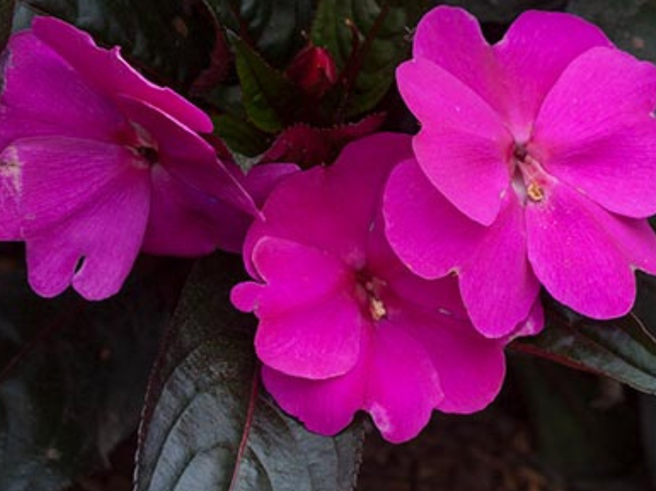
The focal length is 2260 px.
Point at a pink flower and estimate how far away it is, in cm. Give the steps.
Location: (530, 165)
Edge pixels: (469, 16), (577, 310)
Size in the image = sqrt((577 - 469)**2 + (310 - 16)**2) = 313 px
Actual size ~ 5.9 cm
Depth = focal length * actual size / size in the image = 2260 * 5.9 / 313 = 42.6 cm
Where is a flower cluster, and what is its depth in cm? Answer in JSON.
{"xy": [362, 222], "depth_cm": 43.5}
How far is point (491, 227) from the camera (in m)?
0.426
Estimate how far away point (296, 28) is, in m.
0.465
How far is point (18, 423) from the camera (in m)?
0.470
